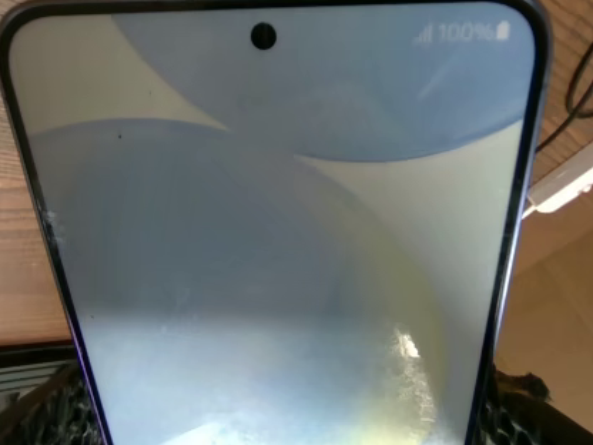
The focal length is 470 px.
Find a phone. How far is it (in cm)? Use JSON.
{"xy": [275, 137], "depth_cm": 6.5}
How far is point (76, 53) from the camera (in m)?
0.062
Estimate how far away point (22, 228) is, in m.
0.270
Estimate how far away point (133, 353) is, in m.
0.082
